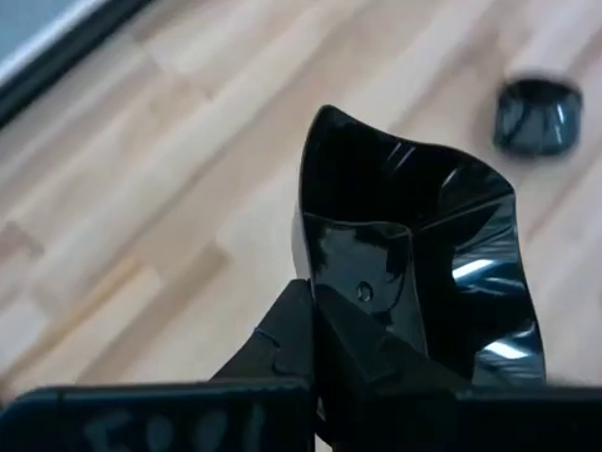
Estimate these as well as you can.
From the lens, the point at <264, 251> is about 351mm away.
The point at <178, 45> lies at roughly 352mm from the camera.
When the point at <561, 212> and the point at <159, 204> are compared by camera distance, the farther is the point at <561, 212>.
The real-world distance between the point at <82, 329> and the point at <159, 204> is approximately 118mm.
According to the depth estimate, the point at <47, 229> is 317mm from the camera.
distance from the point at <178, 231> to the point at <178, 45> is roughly 164mm
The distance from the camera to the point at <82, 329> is 315mm.
